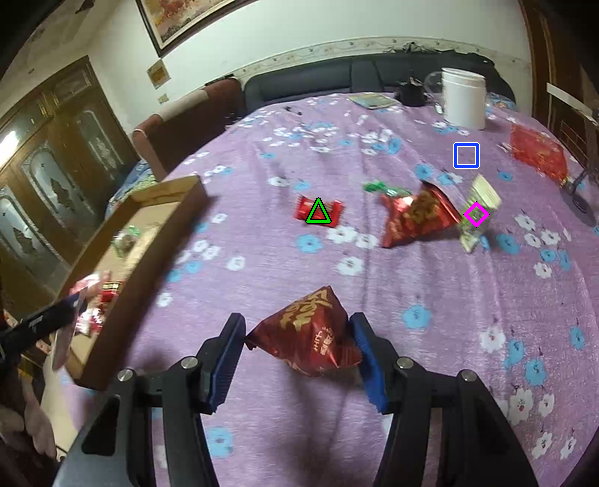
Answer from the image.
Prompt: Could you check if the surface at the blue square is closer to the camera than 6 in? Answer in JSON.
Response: {"answer": false}

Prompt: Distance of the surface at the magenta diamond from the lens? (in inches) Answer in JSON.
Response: {"answer_in": 5.0}

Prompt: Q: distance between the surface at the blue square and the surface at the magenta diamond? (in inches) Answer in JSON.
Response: {"answer_in": 6.7}

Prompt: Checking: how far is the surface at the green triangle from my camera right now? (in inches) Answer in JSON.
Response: {"answer_in": 8.3}

